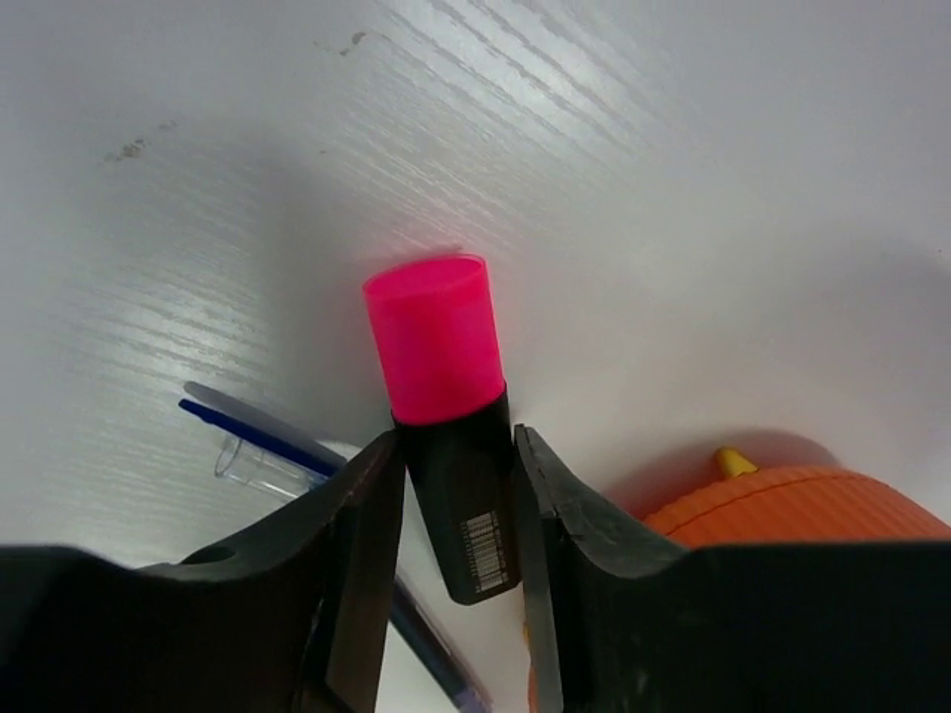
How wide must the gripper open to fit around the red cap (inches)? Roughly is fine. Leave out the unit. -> 1
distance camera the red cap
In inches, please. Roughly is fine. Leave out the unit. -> 5
